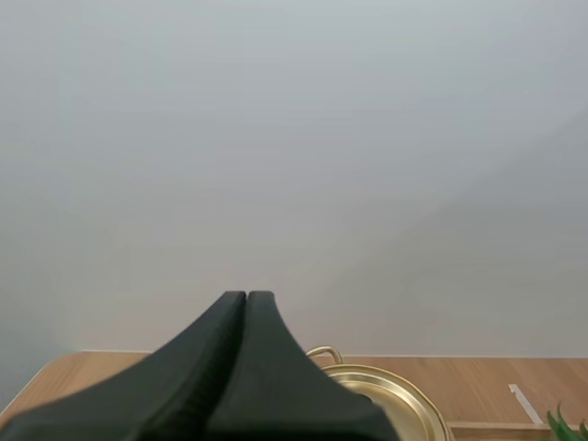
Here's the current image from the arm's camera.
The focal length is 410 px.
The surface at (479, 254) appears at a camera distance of 56.8cm.
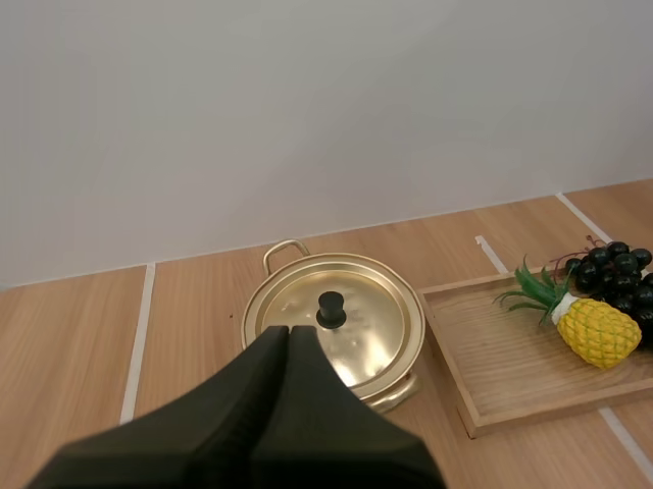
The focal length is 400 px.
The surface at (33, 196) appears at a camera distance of 44.1cm.
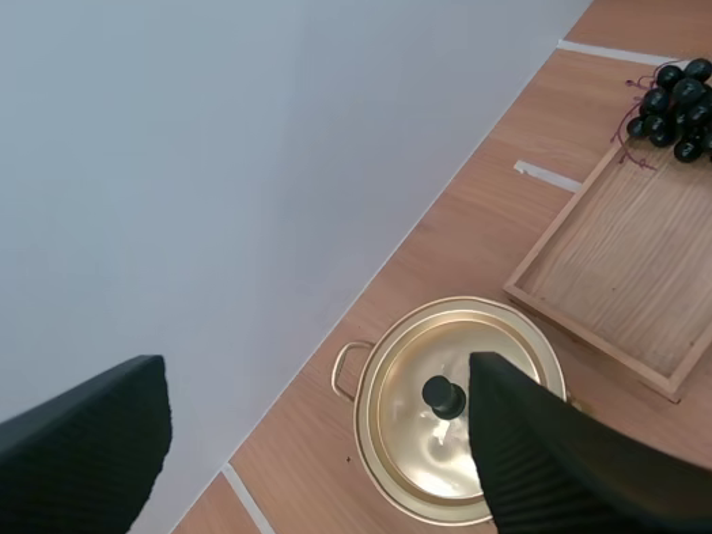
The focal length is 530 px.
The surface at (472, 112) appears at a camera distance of 56.9cm.
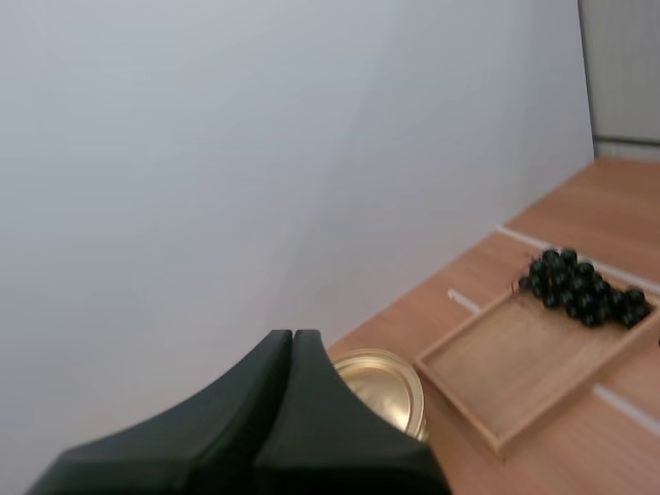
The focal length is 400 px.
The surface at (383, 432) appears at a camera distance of 6.2cm.
